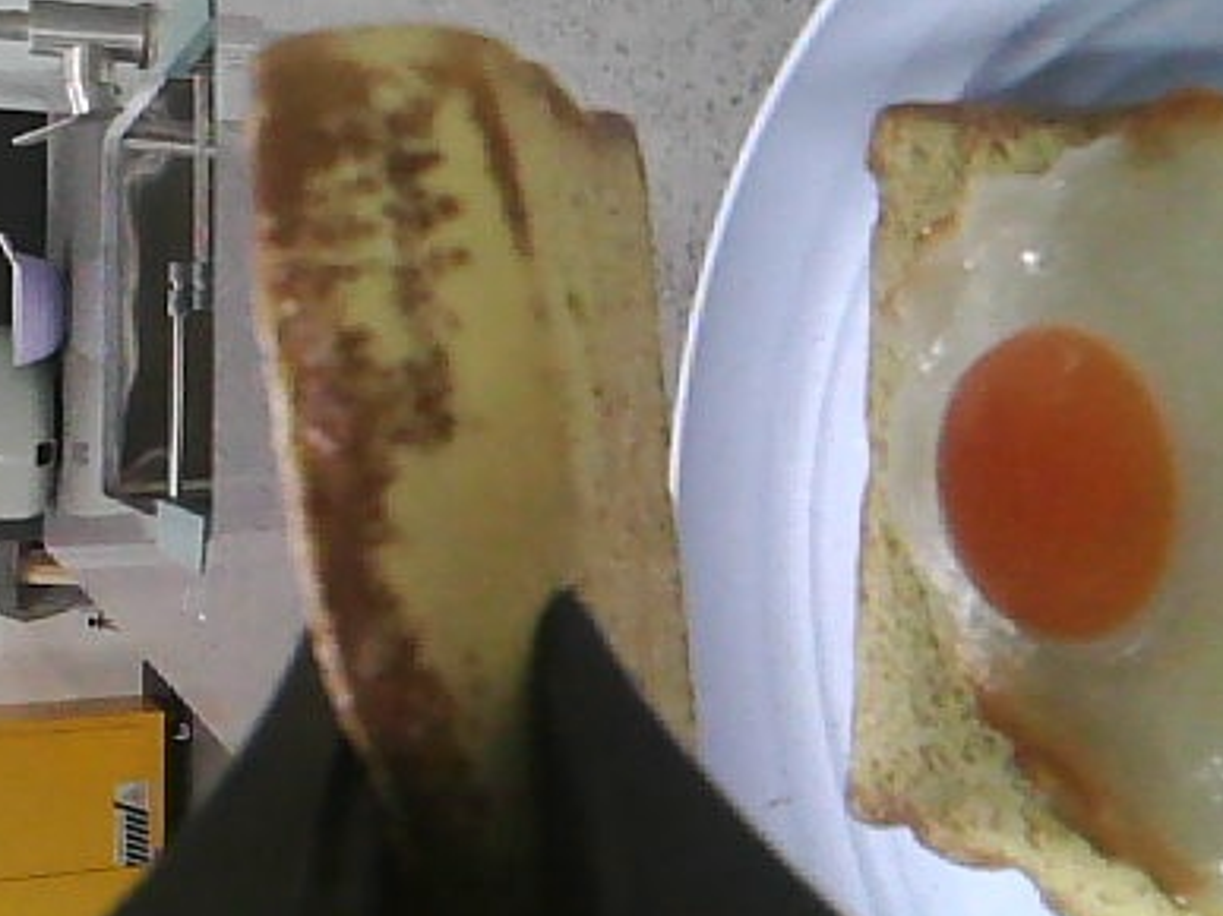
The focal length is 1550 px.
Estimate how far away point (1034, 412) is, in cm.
19.5
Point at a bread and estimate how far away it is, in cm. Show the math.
Location: (456, 279)
Endpoints: (433, 29), (505, 851)
Size in the image = √((505 - 433)² + (851 - 29)²) = 825 px
Real size ≈ 5.2 cm
Distance from the camera = focal length · real size / size in the image = 1550 · 5.2 / 825 = 9.8 cm
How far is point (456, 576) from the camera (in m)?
0.10
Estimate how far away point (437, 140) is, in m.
0.10
